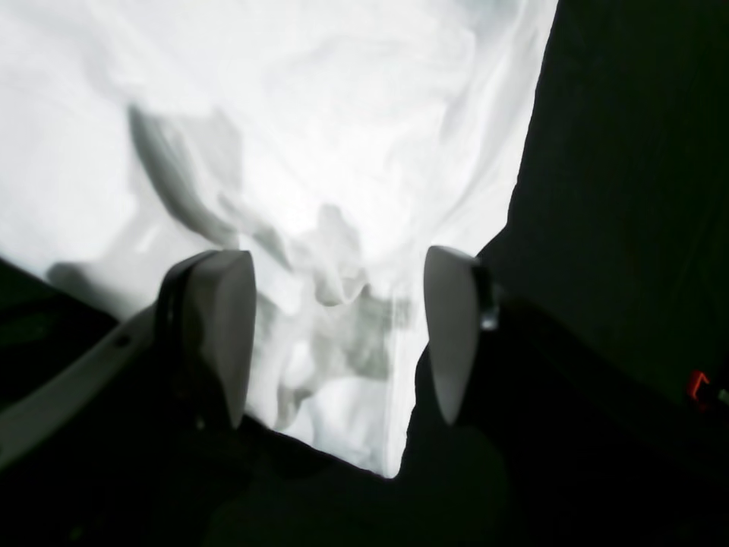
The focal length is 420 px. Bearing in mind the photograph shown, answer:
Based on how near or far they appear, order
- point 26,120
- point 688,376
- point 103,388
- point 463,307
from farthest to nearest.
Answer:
point 688,376, point 26,120, point 463,307, point 103,388

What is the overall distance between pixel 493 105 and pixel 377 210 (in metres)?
0.11

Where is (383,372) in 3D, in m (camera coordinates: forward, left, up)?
(0.235, -0.010, -0.056)

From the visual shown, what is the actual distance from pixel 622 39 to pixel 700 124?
17.8 centimetres

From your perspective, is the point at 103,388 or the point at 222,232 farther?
the point at 222,232

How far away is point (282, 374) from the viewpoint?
19.8 centimetres

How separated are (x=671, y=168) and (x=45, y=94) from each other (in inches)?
19.49

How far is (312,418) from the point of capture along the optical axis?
0.21 metres

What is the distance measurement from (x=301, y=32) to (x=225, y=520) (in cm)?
22.9

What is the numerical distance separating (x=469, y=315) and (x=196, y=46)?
151 mm

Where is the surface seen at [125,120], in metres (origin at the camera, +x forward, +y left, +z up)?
(0.148, 0.089, 0.057)

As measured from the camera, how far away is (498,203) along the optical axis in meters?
0.28

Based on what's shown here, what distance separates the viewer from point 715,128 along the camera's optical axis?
0.47 m

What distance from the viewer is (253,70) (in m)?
0.17

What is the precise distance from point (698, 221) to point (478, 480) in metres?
0.38

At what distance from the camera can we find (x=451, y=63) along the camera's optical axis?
0.24m

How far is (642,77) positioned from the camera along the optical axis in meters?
0.37

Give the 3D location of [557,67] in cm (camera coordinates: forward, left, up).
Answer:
(29.9, -13.4, 14.3)

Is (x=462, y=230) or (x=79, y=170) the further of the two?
(x=462, y=230)

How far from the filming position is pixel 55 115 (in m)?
0.14

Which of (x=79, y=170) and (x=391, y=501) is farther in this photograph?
(x=391, y=501)

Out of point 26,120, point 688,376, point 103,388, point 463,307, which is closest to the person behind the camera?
point 103,388

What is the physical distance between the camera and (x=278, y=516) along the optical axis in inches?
8.24
